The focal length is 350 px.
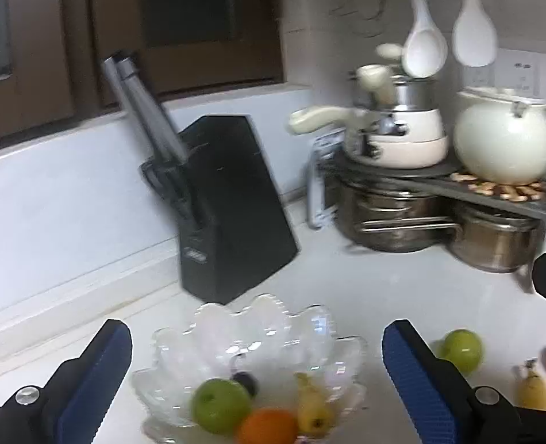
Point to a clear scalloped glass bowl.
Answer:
(336,349)

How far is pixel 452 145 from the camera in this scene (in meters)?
0.542

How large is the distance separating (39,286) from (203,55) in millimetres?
429

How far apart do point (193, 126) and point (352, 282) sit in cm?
30.0

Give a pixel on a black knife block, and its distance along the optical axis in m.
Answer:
(230, 234), 0.426 m

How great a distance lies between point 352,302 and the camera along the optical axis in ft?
1.450

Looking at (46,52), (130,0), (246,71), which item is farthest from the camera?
(246,71)

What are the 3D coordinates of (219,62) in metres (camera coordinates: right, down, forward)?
(-0.088, -0.269, 0.551)

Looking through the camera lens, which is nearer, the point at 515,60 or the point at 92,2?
the point at 92,2

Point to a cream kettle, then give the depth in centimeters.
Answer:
(503,142), 39.4 centimeters

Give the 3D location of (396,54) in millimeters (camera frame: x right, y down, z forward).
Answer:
(192, -256, 476)

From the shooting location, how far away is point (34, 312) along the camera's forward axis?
0.376 m

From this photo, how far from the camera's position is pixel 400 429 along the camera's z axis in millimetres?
262

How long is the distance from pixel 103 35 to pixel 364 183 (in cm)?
44.8

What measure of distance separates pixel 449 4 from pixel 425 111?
190mm

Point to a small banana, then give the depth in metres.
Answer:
[313,407], 0.235 metres

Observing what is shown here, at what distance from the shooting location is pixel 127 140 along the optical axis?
1.369ft

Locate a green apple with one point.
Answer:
(221,405)

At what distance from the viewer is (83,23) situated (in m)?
0.380

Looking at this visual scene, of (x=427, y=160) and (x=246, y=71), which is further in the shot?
(x=246, y=71)

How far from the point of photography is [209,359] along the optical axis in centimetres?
33.4

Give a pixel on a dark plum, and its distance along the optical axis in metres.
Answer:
(245, 381), 0.300 metres

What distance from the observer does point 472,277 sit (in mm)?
458
